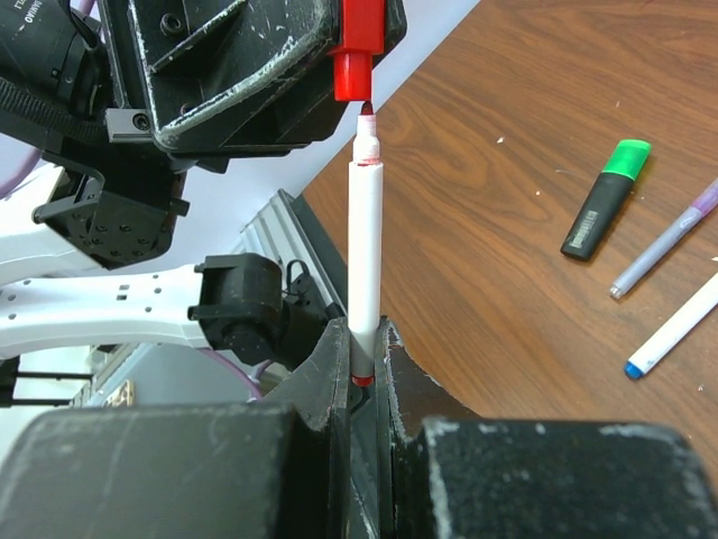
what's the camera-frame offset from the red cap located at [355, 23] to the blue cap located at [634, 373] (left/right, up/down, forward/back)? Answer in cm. right 17.9 / down 11.9 / forward 19.5
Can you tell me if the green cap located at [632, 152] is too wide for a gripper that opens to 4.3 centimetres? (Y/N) N.
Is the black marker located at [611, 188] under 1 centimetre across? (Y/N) N.
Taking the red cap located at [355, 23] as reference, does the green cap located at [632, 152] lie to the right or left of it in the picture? right
